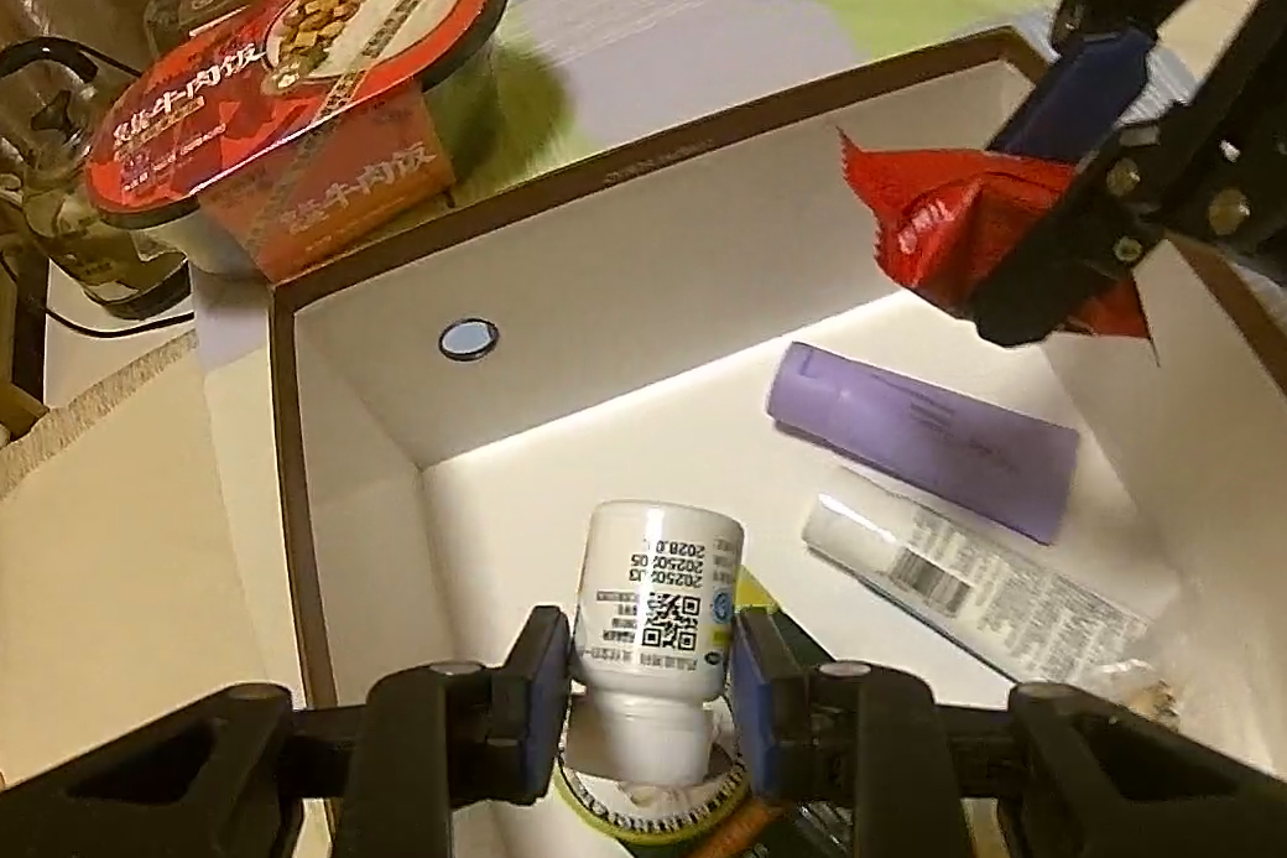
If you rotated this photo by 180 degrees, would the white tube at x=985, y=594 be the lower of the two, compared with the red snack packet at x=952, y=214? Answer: no
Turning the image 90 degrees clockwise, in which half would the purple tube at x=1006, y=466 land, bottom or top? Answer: bottom
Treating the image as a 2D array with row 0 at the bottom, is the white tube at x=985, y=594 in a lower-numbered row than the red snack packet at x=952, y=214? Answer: yes
